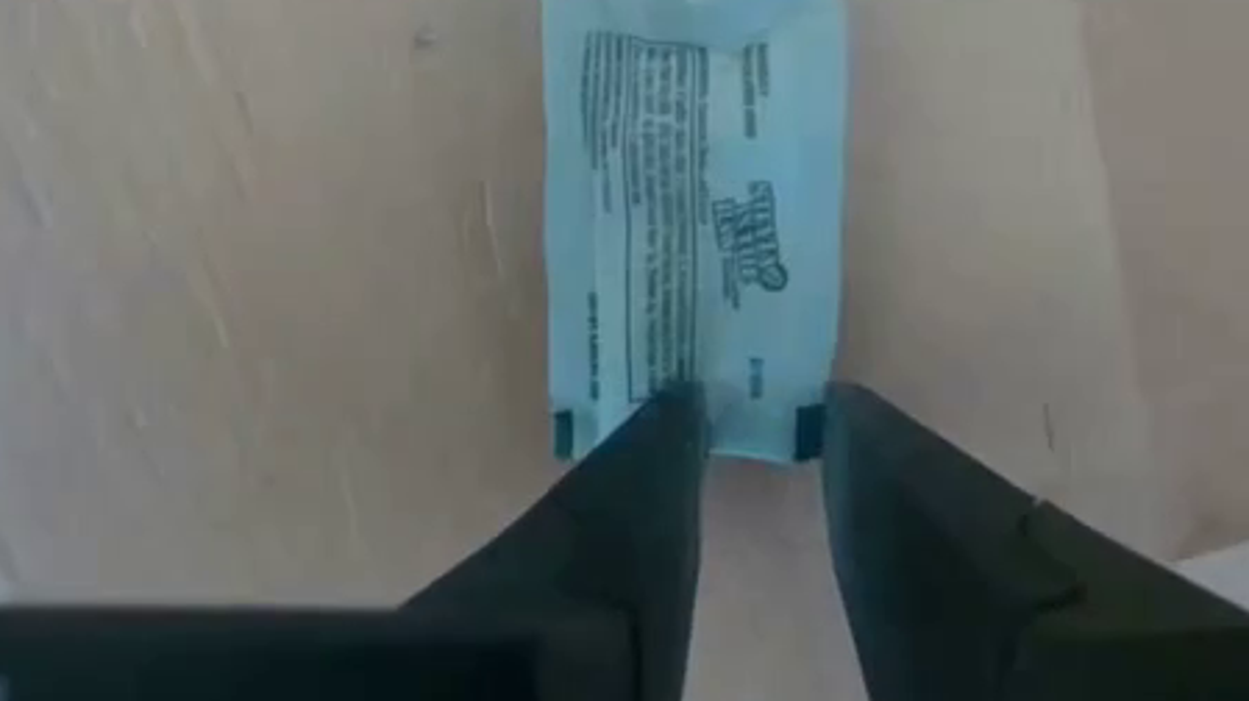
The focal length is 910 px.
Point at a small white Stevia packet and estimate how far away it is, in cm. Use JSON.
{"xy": [696, 82], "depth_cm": 9.4}
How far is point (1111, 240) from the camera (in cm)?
10.2
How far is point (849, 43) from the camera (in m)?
0.096
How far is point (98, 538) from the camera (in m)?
0.103
